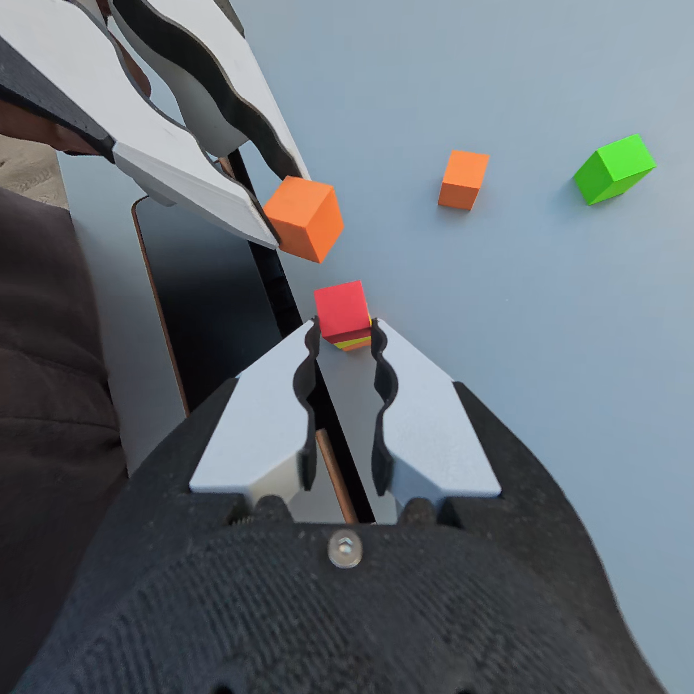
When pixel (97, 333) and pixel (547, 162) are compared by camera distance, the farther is pixel (97, 333).
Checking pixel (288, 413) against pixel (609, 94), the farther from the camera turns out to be pixel (609, 94).
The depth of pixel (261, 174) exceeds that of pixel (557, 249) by 1.9 in.
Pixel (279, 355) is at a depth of 4.1 in.
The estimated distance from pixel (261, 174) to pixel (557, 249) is 9.6 in.
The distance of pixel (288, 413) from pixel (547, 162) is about 10.4 in.
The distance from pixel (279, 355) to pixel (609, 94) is 12.2 in.
